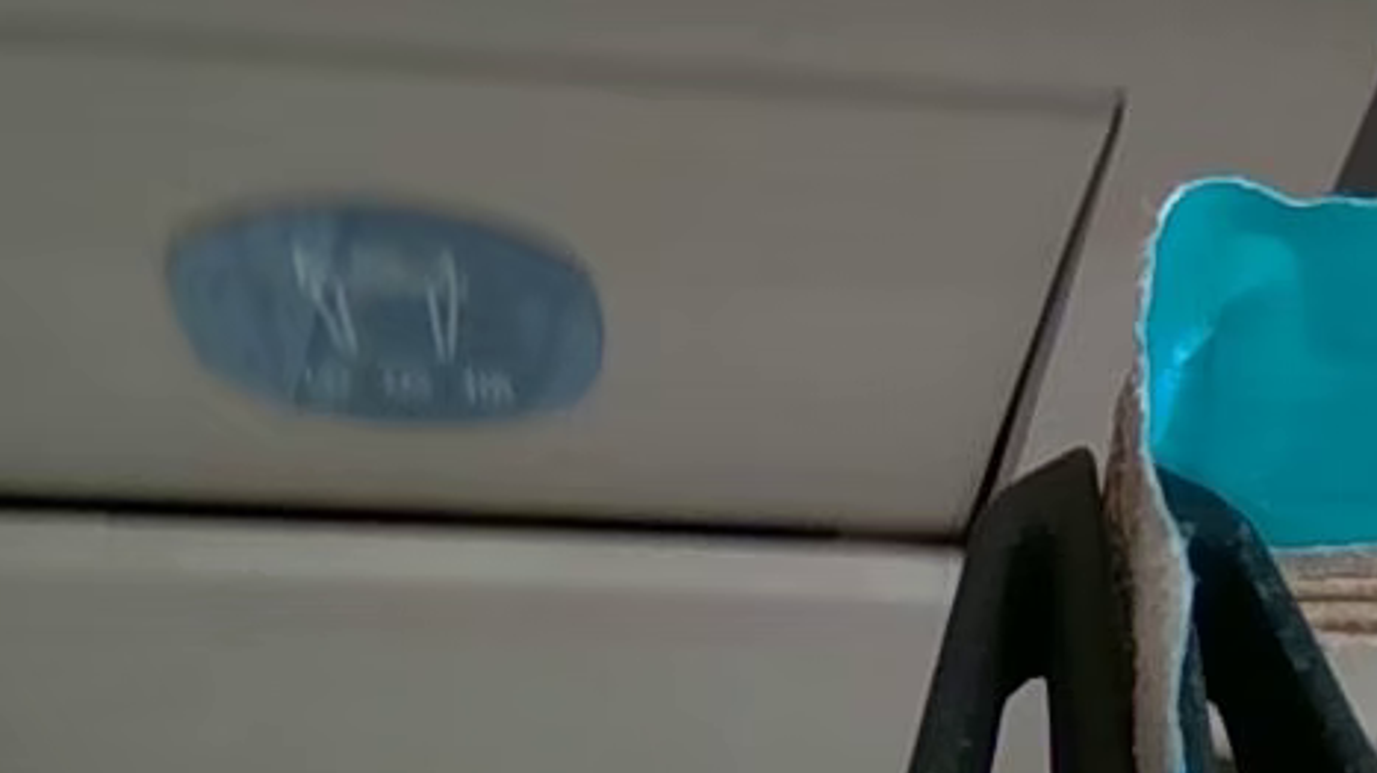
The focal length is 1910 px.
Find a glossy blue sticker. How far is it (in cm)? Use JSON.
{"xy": [372, 311], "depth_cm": 46.4}
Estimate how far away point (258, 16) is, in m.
0.363
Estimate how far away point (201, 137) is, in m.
0.397
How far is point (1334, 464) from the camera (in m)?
0.121
